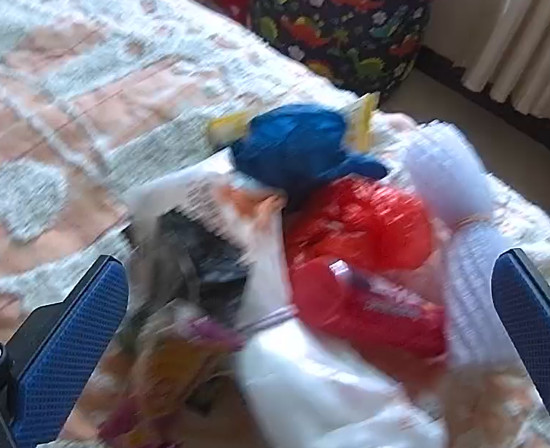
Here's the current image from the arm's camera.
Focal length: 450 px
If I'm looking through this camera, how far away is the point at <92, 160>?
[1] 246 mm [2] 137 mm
1
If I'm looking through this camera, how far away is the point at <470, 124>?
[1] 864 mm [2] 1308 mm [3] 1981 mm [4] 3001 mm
2
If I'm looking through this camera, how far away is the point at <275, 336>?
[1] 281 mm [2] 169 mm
2
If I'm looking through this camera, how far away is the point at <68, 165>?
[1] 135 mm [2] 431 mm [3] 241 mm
3
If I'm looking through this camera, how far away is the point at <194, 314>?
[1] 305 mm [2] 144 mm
2
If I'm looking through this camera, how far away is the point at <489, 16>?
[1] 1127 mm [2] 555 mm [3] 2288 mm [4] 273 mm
1
